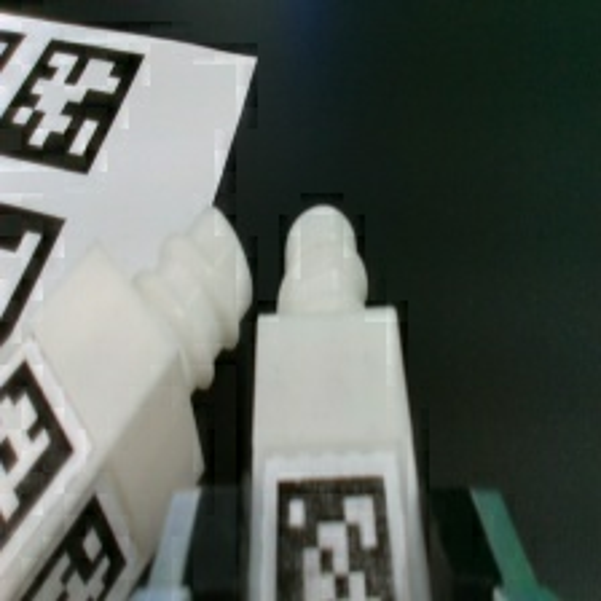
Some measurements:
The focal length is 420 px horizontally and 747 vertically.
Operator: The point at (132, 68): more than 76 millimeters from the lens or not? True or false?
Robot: True.
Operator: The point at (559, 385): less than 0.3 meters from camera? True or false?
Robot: True.
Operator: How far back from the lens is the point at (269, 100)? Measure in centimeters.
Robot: 17.7 centimeters.
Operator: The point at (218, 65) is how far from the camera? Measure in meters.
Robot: 0.187 meters.
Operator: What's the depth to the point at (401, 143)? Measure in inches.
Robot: 6.5 inches.
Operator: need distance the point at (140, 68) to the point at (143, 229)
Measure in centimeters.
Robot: 6.1 centimeters.
